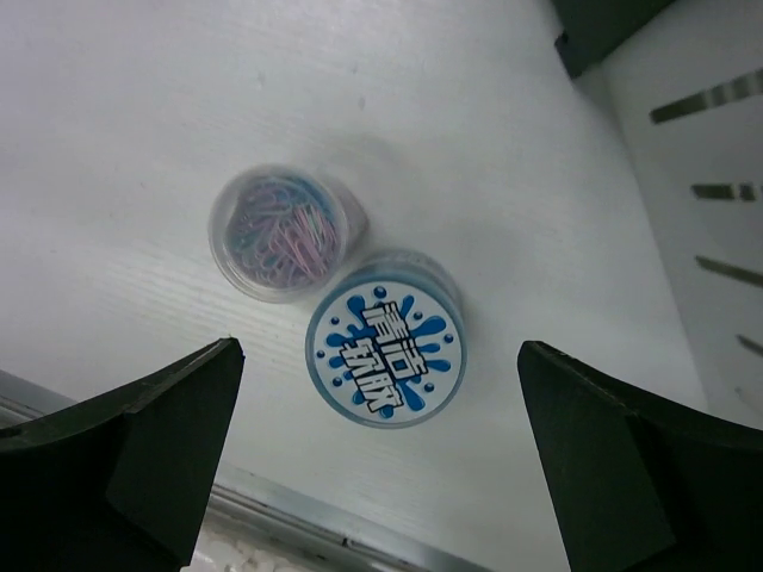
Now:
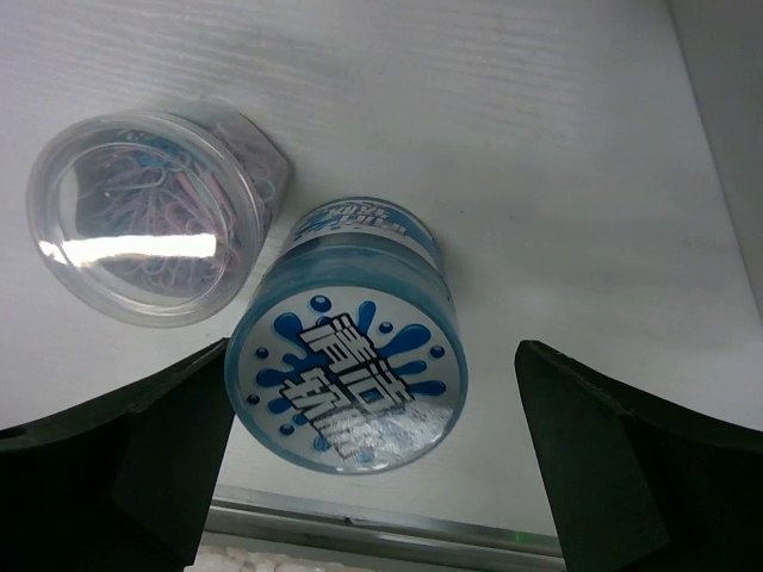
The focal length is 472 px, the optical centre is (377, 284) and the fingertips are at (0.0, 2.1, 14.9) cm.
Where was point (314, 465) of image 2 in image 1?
[349, 414]
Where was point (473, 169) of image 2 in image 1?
[491, 244]
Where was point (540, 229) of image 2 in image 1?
[535, 295]
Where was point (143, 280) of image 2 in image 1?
[257, 275]
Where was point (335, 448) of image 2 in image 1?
[367, 403]
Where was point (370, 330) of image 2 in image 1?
[408, 316]
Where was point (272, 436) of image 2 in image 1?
[326, 385]
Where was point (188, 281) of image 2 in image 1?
[287, 281]
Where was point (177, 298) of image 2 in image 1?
[277, 289]
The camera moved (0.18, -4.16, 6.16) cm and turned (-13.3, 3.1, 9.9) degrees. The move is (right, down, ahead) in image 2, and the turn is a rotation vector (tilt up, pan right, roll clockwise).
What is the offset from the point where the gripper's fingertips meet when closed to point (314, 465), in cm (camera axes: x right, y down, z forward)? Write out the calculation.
Same point in image 1: (349, 414)
Lens distortion: small
Corrected for the turn = (349, 414) rotated by (13.3, -3.1, -9.9) degrees = (338, 307)
Parallax in y = 307 − 465 = -158 px
Pixels from centre = 307 − 284 = 23 px
Depth = (focal length × move down − pixels from centre × move ahead) / parallax = (472 × (-4.16) − 23 × 6.16) / (-158) = (-1963.52 − 141.68) / (-158) = -2105.2 / (-158) = 13.3 cm
Right of the camera = (x − centre x) × depth / focal length = (314 − 377) × 13.3 / 472 = -1.8 cm
Down from the camera = (y − centre y) × depth / focal length = (465 − 284) × 13.3 / 472 = 5.1 cm
Offset = (right, down, depth) − fingertips = (-1.8, 5.1, 13.3) − (0.0, 2.1, 14.9) = (-1.8, 3.0, -1.6) cm
Would closing now pinch that exact spot? maybe
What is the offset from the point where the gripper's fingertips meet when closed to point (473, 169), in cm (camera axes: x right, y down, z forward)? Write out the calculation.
Same point in image 1: (491, 244)
Lens distortion: small
Corrected for the turn = (491, 244) rotated by (13.3, -3.1, -9.9) degrees = (451, 113)
Parallax in y = 113 − 169 = -56 px
Pixels from centre = 113 − 284 = -171 px
Depth = (focal length × move down − pixels from centre × move ahead) / parallax = (472 × (-4.16) − (-171) × 6.16) / (-56) = (-1963.52 − (-1053.36)) / (-56) = -910.16 / (-56) = 16.3 cm
Right of the camera = (x − centre x) × depth / focal length = (473 − 377) × 16.3 / 472 = 3.3 cm
Down from the camera = (y − centre y) × depth / focal length = (169 − 284) × 16.3 / 472 = -4.0 cm
Offset = (right, down, depth) − fingertips = (3.3, -4.0, 16.3) − (0.0, 2.1, 14.9) = (3.3, -6.1, 1.4) cm
Would closing now pinch that exact spot? no
